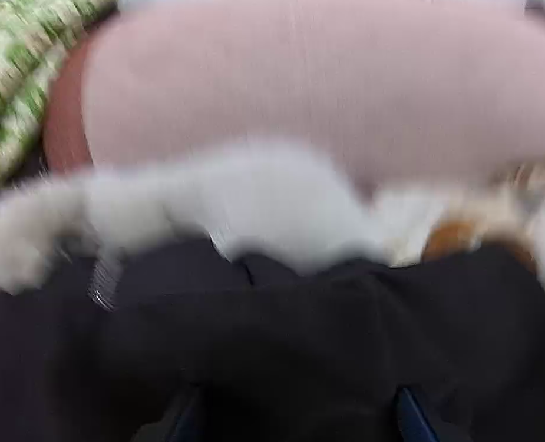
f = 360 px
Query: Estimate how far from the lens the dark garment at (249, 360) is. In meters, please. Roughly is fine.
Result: That's 0.10 meters.
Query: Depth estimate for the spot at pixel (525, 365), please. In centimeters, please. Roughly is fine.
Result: The spot at pixel (525, 365) sits about 11 centimeters away.
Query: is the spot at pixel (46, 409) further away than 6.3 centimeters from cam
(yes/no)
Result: Yes.
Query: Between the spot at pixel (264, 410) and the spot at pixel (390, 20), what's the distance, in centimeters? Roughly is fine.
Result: roughly 39 centimeters
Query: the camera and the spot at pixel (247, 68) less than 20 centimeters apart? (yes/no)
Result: No.
